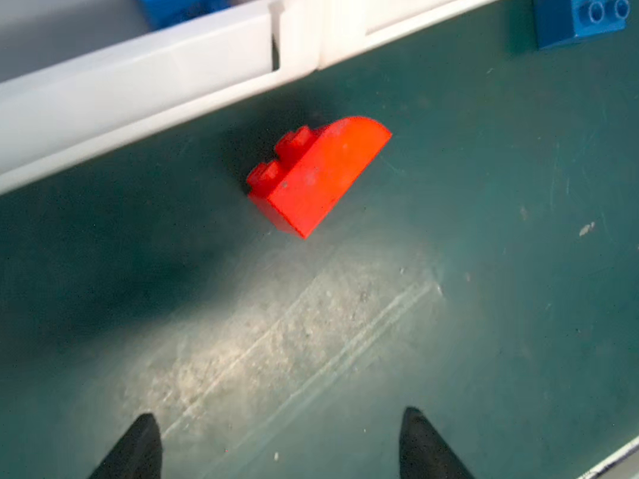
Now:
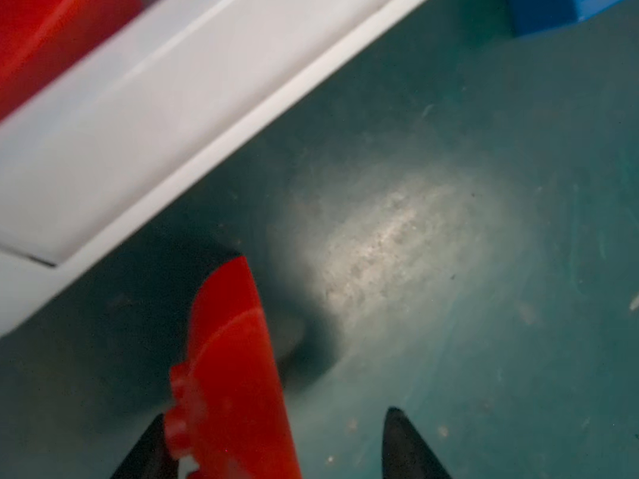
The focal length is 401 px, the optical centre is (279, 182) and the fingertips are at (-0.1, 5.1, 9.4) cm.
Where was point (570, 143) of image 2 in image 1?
[558, 117]
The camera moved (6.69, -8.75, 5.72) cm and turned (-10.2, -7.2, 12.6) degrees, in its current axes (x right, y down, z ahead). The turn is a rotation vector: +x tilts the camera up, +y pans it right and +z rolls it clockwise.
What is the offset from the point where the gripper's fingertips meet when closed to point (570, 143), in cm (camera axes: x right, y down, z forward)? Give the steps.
Match in image 1: (558, 117)
Lens distortion: small
Corrected for the turn = (558, 117) rotated by (10.2, 7.2, -12.6) degrees = (628, -48)
Shift in y = -48 − 143 = -191 px
Pixels from centre = -48 − 182 = -230 px
Depth = (focal length × move down − pixels from centre × move ahead) / shift = (401 × (-8.75) − (-230) × 5.72) / (-191) = (-3508.75 − (-1315.6)) / (-191) = -2193.15 / (-191) = 11.5 cm
Right of the camera = (x − centre x) × depth / focal length = (570 − 279) × 11.5 / 401 = 8.3 cm
Down from the camera = (y − centre y) × depth / focal length = (143 − 182) × 11.5 / 401 = -1.1 cm
From the fingertips = (right, down, depth) − fingertips = (8.3, -1.1, 11.5) − (-0.1, 5.1, 9.4) = (8.4, -6.2, 2.1) cm
Between the fingers? no
